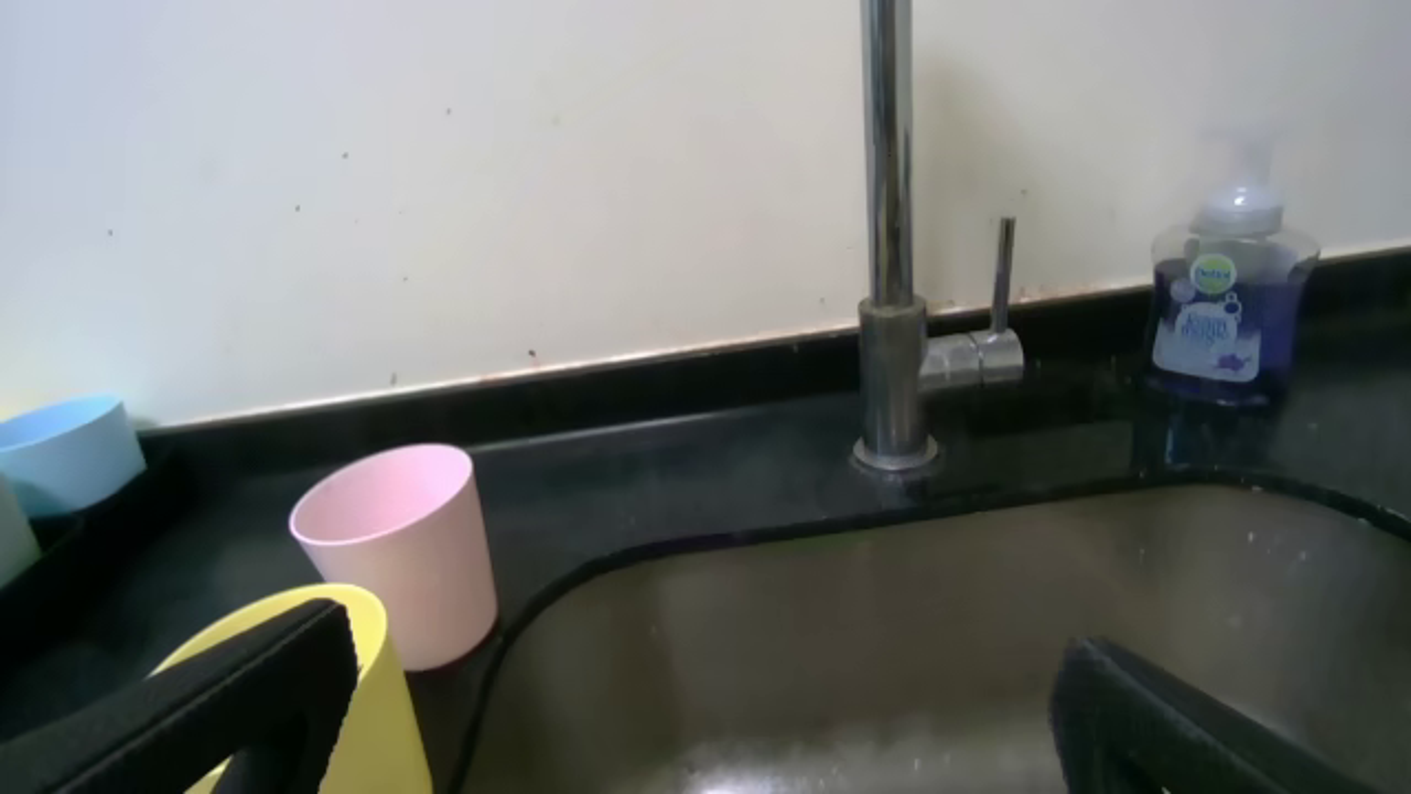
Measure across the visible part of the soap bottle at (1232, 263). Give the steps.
Actual size ≈ 15.5 cm
Edges: (1199, 401), (1262, 141)
Size in the image = sqrt((1262 - 1199)^2 + (401 - 141)^2) = 268 px
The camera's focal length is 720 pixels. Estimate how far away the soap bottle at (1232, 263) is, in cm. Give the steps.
Distance = focal length * actual size / size in the image = 720 * 15.5 / 268 = 41.6 cm
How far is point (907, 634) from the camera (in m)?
0.41
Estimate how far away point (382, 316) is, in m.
0.49
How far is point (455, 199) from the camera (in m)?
0.46
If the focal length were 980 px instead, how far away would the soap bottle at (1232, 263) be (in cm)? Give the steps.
Distance = focal length * actual size / size in the image = 980 * 15.5 / 268 = 56.7 cm
